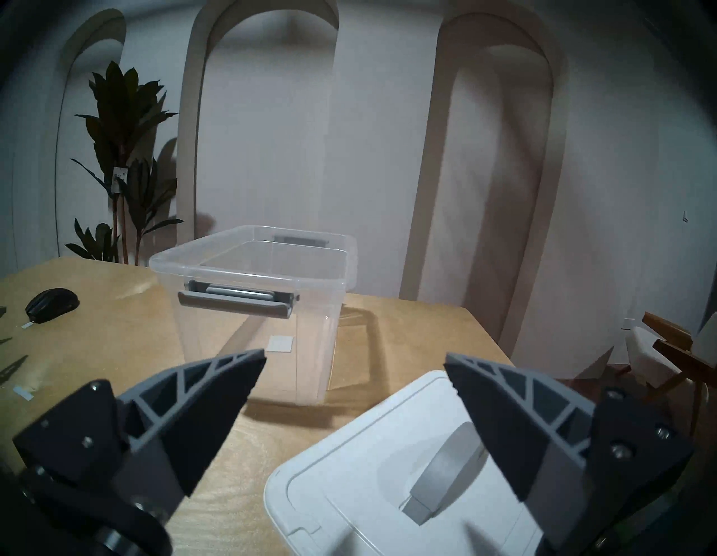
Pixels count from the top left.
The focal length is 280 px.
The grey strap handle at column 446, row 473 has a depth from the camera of 191 millimeters.
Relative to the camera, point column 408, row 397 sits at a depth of 322 millimeters.
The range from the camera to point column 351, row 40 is 1210 millimeters.
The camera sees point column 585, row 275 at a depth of 1525 millimeters.
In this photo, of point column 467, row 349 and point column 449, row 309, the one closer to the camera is point column 467, row 349.
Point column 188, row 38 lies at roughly 1168 millimeters from the camera.
